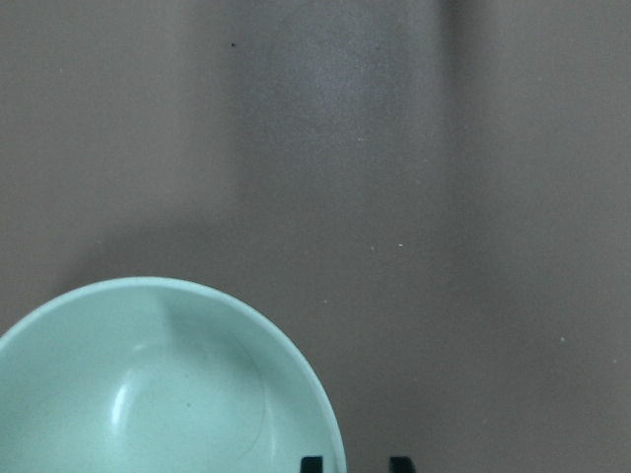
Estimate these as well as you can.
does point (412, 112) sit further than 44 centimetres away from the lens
No.
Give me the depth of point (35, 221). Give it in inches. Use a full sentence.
Seen from the camera, point (35, 221) lies at a depth of 8.4 inches.
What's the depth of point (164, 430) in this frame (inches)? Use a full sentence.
Point (164, 430) lies at roughly 7.8 inches from the camera.
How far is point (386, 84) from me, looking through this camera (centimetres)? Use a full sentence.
The camera is separated from point (386, 84) by 21.9 centimetres.
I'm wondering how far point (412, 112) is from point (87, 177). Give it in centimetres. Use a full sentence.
From point (87, 177) to point (412, 112) it is 15.8 centimetres.
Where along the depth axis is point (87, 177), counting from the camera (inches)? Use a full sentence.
The camera sees point (87, 177) at a depth of 8.5 inches.
